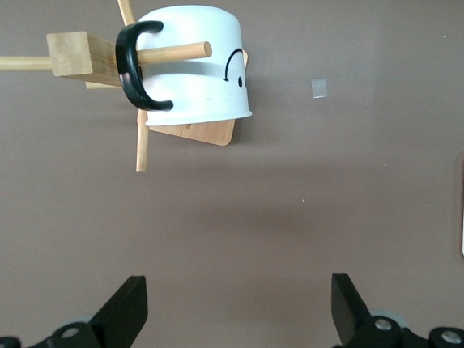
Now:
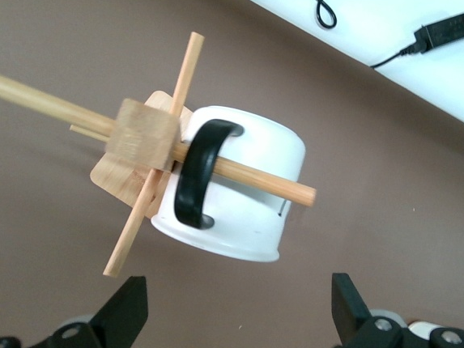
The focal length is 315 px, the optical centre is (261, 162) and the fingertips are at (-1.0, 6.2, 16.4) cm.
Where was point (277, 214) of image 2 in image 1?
[222, 80]
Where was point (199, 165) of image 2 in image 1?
[126, 62]
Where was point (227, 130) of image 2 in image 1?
[138, 27]
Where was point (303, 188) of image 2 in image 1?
[198, 44]
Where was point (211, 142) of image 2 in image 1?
[127, 41]
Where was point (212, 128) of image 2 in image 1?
[127, 30]
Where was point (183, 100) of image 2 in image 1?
[132, 18]
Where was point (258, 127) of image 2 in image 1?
[177, 15]
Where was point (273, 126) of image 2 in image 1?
[192, 9]
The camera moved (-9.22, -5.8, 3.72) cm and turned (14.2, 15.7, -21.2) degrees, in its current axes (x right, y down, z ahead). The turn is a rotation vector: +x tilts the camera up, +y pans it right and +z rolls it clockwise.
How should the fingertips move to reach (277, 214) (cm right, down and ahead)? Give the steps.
In image 1: (222, 80)
Lens distortion: small
With the camera's turn undone = (222, 80) rotated by (-14.2, -15.7, 21.2) degrees = (154, 131)
Disparity in x = 154 − 277 = -123 px
Pixels from centre = 154 − 261 = -107 px
Depth = (focal length × move right − pixels from centre × move ahead) / disparity = (315 × (-9.22) − (-107) × 3.72) / (-123) = (-2904.3 − (-398.04)) / (-123) = -2506.26 / (-123) = 20.4 cm
Right of the camera = (x − centre x) × depth / focal length = (277 − 261) × 20.4 / 315 = 1.0 cm
Down from the camera = (y − centre y) × depth / focal length = (214 − 162) × 20.4 / 315 = 3.4 cm
From the fingertips = (right, down, depth) − fingertips = (1.0, 3.4, 20.4) − (-1.0, 6.2, 16.4) = (2.0, -2.8, 4.0) cm
Between the fingers? no
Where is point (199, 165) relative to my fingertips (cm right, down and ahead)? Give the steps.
In image 1: (126, 62)
Lens distortion: small
With the camera's turn undone = (126, 62) rotated by (-14.2, -15.7, 21.2) degrees = (62, 72)
Disparity in x = 62 − 199 = -137 px
Pixels from centre = 62 − 261 = -199 px
Depth = (focal length × move right − pixels from centre × move ahead) / disparity = (315 × (-9.22) − (-199) × 3.72) / (-137) = (-2904.3 − (-740.28)) / (-137) = -2164.02 / (-137) = 15.8 cm
Right of the camera = (x − centre x) × depth / focal length = (199 − 261) × 15.8 / 315 = -3.1 cm
Down from the camera = (y − centre y) × depth / focal length = (165 − 162) × 15.8 / 315 = 0.2 cm
From the fingertips = (right, down, depth) − fingertips = (-3.1, 0.2, 15.8) − (-1.0, 6.2, 16.4) = (-2.1, -6.0, -0.6) cm
Between the fingers? no
